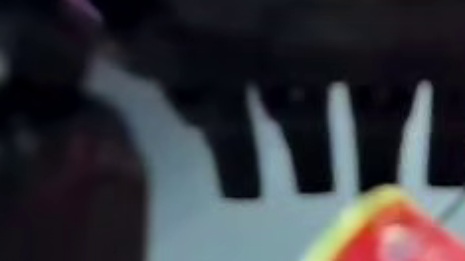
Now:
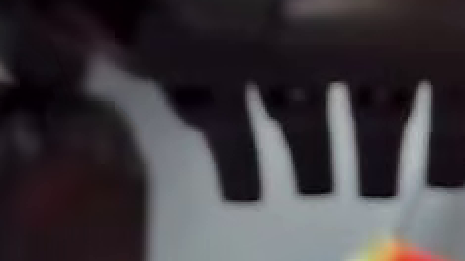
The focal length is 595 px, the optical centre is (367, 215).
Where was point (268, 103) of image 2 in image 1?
on the gripper
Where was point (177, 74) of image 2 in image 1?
on the gripper
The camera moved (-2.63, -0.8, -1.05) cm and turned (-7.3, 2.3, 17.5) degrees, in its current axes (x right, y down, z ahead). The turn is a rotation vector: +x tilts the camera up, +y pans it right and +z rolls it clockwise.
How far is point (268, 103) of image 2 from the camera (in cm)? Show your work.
In image 1: it moves with the camera, so can't triangulate
Estimated depth ~ 9.5 cm
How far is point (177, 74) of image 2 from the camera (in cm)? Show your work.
In image 1: it moves with the camera, so can't triangulate
Estimated depth ~ 6.9 cm
